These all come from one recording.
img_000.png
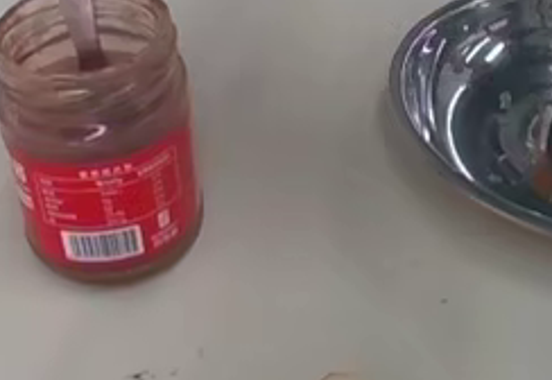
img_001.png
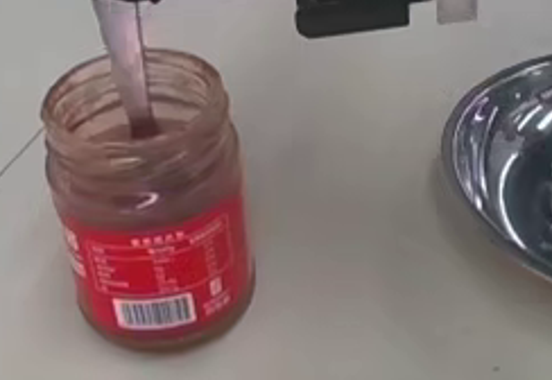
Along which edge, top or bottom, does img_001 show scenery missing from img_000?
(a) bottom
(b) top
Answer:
(b)
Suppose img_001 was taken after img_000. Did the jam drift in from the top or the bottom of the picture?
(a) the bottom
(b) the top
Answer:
(b)
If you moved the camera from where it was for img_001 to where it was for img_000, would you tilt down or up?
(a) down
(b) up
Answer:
(a)
